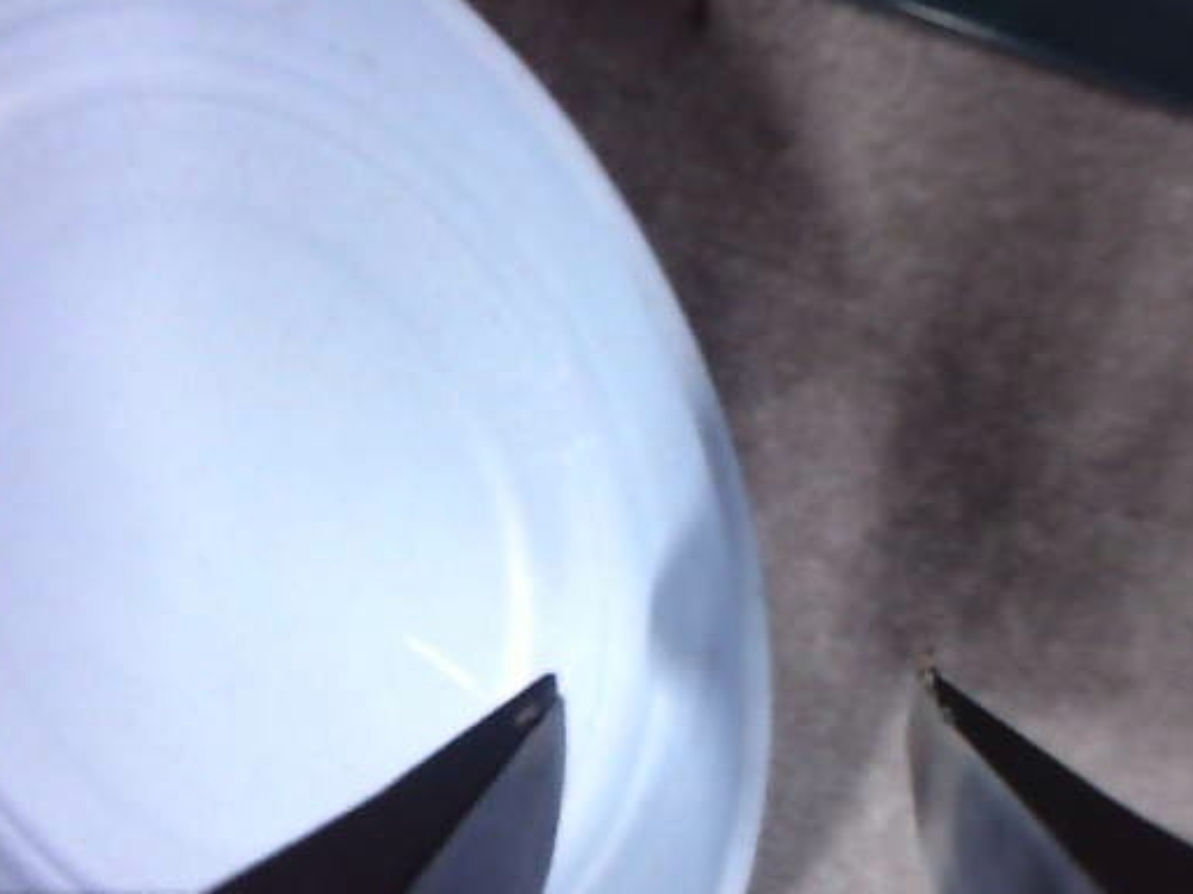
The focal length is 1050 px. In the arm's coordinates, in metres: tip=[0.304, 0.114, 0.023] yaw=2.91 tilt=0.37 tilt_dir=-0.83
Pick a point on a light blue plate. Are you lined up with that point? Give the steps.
Light blue plate: pixel (257, 408)
Spot straight below the gripper: (742, 696)
Offset right in the picture ≈ -0.080 m
Offset up in the picture ≈ 0.034 m
Picture right, in the arm's axes = (cos(yaw), sin(yaw)) = (cos(2.91), sin(2.91)) = (-0.973, 0.230)
Picture up, in the arm's axes = (-sin(yaw), cos(yaw)) = (-0.230, -0.973)
Move = offset right × picture right + offset up × picture up = -0.080 × (-0.973, 0.230) + 0.034 × (-0.230, -0.973) = (0.070, -0.051) m
Target = tip + move = (0.304, 0.114) + (0.070, -0.051) = (0.374, 0.063) m
Distance to move = √(0.070² + (-0.051)²) = 0.087 m
Lined up (within 0.02 m)? 0.087 ≥ 0.02, so no
